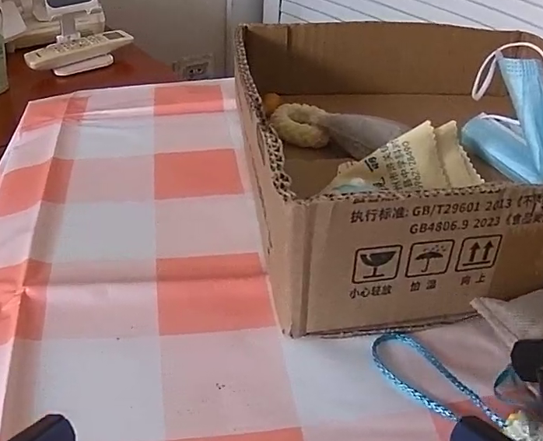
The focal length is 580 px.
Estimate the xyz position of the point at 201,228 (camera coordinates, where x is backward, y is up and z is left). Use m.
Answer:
(-0.328, -0.004, 0.040)

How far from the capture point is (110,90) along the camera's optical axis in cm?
48.8

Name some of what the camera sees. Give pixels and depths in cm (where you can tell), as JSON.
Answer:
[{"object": "braided blue cord", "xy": [417, 397]}, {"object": "white remote", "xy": [79, 51], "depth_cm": 65.9}, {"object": "pale yellow cloth", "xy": [414, 159], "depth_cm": 31.5}, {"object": "knobbly beige ring", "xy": [301, 124]}, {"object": "pink-and-white checked tablecloth", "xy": [130, 260], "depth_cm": 30.2}, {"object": "cardboard box", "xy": [503, 252], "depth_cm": 24.8}]

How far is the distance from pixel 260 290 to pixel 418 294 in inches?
3.13

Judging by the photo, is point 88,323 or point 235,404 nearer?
point 235,404

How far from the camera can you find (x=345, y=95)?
0.459 m

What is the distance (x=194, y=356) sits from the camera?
0.253m

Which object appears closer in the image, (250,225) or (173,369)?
(173,369)

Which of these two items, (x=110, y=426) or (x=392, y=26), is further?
(x=392, y=26)

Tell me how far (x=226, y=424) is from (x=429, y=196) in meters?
0.123

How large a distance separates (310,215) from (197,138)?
21.5 centimetres

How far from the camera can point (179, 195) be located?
35.5cm

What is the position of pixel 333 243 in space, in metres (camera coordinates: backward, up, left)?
(-0.229, -0.009, -0.024)

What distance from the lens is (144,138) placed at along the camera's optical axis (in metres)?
0.410

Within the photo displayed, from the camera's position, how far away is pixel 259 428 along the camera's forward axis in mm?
225

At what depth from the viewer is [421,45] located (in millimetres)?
447

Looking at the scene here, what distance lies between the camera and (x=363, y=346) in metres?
0.261

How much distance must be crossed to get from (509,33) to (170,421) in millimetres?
413
